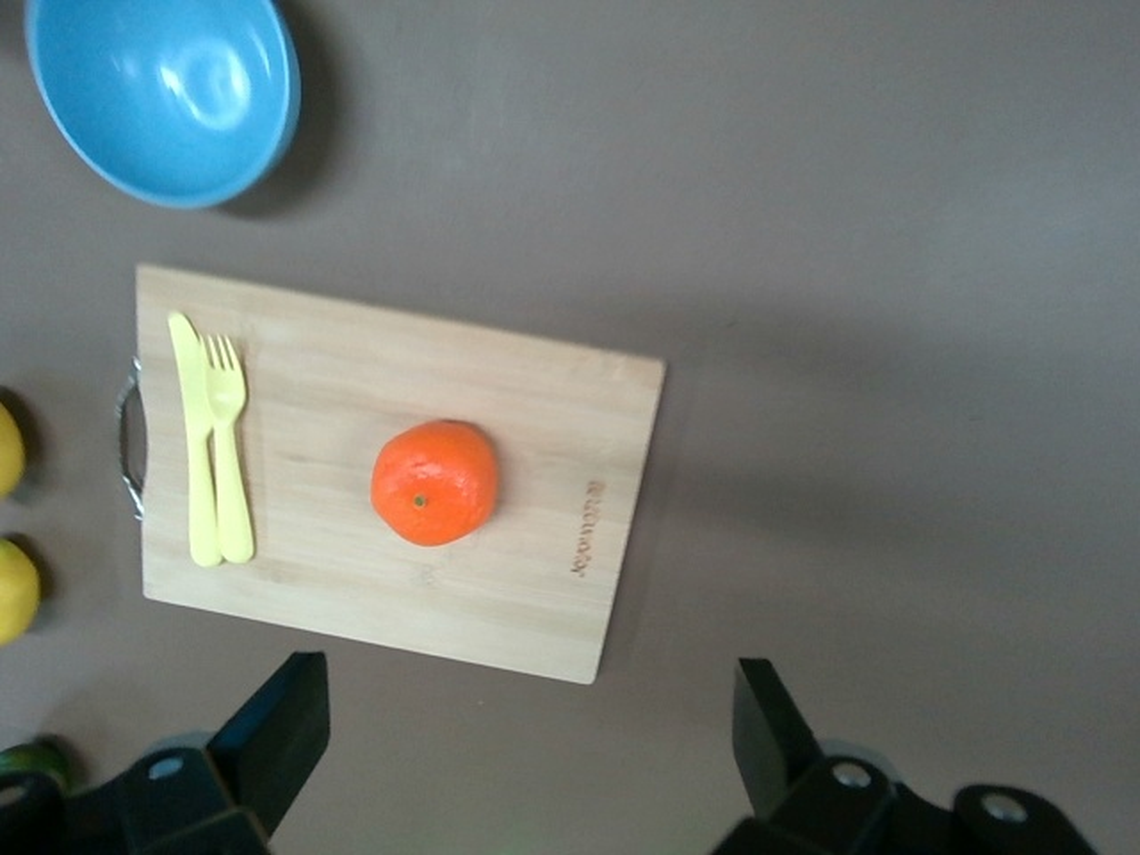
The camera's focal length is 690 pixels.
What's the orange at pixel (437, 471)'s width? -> approx. 7.4 centimetres
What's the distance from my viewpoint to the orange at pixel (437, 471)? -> approx. 39.4 centimetres
